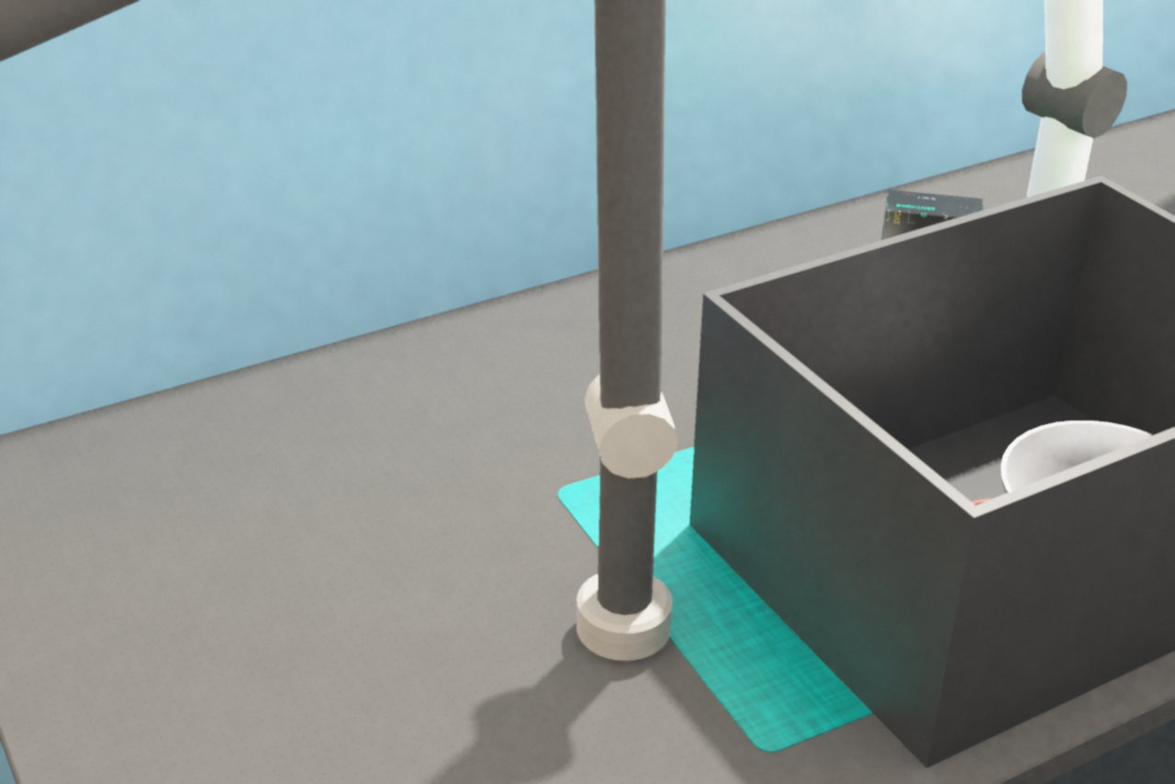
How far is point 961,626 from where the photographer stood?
1.027 meters

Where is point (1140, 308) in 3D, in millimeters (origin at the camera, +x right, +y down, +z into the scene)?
(463, -69, 1342)

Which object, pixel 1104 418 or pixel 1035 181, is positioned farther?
pixel 1035 181

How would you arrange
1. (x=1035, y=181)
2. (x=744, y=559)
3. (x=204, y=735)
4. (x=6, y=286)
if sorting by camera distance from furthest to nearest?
(x=1035, y=181) > (x=6, y=286) > (x=744, y=559) > (x=204, y=735)

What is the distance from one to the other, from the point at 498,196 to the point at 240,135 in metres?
0.273

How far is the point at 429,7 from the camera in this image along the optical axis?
1403mm

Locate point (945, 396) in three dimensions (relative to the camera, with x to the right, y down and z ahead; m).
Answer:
(0.308, 0.004, 1.381)

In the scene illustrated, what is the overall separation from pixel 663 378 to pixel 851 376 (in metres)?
0.232

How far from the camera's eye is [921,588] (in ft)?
3.418

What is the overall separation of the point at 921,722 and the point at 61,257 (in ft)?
2.600

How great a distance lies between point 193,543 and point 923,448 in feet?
2.039

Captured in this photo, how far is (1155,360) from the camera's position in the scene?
134.3cm

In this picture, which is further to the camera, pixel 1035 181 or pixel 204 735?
pixel 1035 181

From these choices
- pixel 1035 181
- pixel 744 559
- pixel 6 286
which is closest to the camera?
pixel 744 559

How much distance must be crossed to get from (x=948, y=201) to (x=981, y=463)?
23.7cm

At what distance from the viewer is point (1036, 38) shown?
1807 millimetres

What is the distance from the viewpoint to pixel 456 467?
1.372 m

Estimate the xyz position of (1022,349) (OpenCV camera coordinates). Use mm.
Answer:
(380, -37, 1403)

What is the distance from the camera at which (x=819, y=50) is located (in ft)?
5.428

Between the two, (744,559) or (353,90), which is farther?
(353,90)

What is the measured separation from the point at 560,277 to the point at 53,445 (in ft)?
1.720

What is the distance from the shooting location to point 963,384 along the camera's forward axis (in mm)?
1386

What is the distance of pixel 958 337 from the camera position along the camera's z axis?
1.350m
